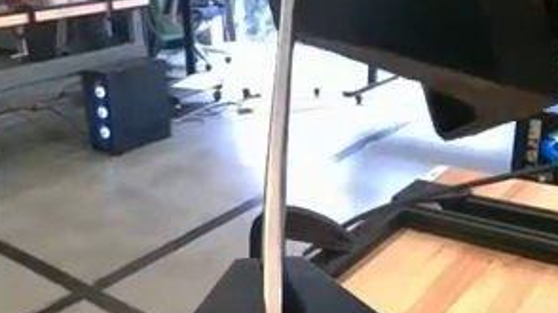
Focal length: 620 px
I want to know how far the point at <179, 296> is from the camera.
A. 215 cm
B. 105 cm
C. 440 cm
A.
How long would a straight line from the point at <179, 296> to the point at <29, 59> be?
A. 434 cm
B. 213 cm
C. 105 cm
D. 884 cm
B.
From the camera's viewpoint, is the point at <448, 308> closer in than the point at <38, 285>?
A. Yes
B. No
A.
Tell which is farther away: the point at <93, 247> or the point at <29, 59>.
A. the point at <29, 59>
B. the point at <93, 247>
A.
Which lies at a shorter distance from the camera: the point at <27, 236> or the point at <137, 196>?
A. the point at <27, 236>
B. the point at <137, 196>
A.
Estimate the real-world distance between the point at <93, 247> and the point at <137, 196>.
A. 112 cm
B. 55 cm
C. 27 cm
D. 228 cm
B.
